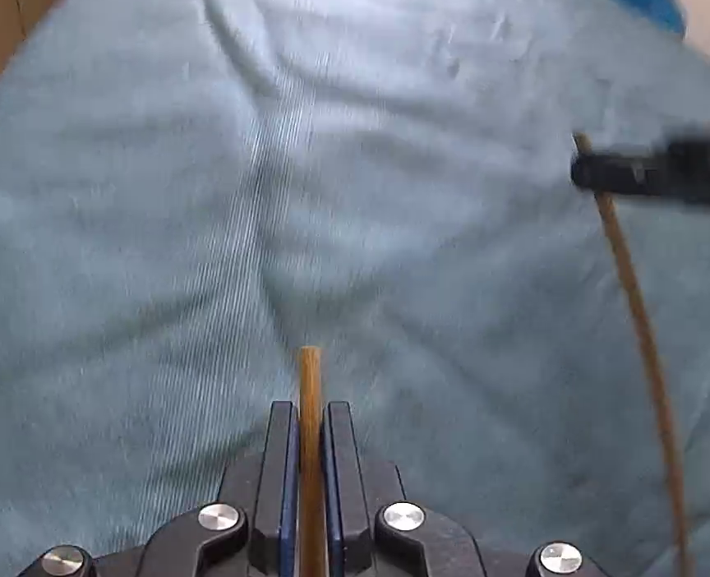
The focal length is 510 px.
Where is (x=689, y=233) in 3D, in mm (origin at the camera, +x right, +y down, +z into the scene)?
(218, -35, 273)

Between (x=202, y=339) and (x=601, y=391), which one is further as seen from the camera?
(x=601, y=391)

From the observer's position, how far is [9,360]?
0.14m

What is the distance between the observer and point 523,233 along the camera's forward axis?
8.92 inches

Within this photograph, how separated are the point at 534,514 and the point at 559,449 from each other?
0.03 meters

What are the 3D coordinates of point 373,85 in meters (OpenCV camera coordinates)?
(0.011, -0.106, 0.249)

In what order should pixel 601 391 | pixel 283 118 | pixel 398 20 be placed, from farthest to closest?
pixel 398 20, pixel 283 118, pixel 601 391

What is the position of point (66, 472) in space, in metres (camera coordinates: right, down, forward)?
(-0.087, 0.057, 0.129)

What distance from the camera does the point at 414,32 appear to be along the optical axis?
0.29 meters

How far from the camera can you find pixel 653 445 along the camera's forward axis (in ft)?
0.63

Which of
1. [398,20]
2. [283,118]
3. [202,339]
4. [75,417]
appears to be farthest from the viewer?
[398,20]

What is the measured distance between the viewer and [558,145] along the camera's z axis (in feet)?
0.88

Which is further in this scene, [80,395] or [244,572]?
[80,395]

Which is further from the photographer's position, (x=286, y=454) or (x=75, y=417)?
(x=75, y=417)

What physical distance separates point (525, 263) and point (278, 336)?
116 mm

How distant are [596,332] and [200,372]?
170 mm

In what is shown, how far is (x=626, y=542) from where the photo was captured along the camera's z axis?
167 mm

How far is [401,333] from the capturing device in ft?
0.61

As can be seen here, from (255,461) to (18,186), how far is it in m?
0.15

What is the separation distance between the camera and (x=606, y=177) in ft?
0.59

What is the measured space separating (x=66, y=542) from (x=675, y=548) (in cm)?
24.0

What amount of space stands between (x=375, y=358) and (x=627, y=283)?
147 millimetres

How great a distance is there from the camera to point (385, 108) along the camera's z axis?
0.796 feet
